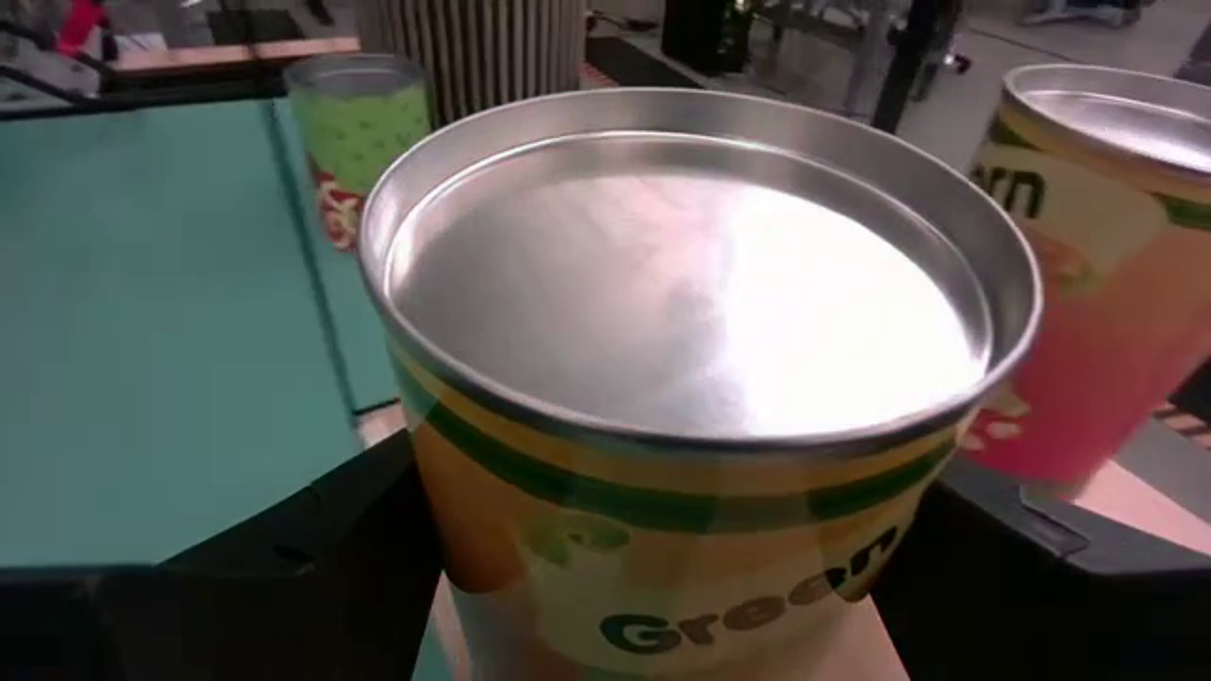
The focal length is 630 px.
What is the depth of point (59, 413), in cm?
23.4
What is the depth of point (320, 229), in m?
0.343
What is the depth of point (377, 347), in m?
0.277
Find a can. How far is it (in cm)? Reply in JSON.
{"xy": [1094, 152], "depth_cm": 12.4}
